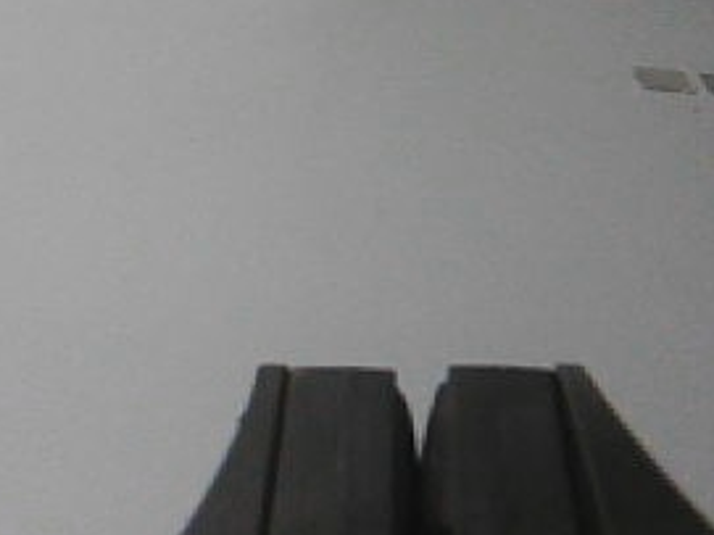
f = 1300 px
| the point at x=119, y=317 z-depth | 69.5 inches |
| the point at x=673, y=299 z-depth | 74.7 inches |
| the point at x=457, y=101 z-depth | 96.3 inches |
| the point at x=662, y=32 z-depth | 112.1 inches |
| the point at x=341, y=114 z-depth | 93.1 inches |
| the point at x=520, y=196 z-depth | 84.0 inches |
